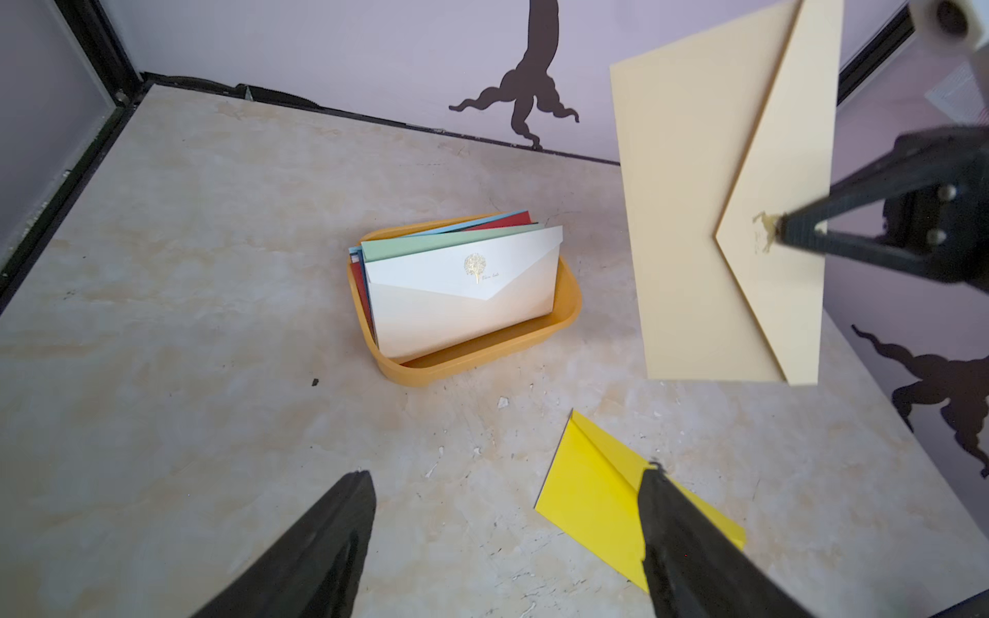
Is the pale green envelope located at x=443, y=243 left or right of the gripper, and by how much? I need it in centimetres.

left 6 cm

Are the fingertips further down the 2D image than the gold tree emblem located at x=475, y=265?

yes

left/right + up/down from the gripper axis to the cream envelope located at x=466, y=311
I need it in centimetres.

left 3 cm and down 9 cm

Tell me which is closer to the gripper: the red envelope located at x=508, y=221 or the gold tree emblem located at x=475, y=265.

the gold tree emblem

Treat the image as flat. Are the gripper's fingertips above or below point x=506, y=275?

below

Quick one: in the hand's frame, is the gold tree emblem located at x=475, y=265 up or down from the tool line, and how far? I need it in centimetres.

down 5 cm

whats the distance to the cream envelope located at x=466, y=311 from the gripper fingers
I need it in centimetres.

about 28 cm

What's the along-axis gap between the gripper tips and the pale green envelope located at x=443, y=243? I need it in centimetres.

about 29 cm

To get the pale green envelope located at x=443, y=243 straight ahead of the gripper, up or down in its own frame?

down

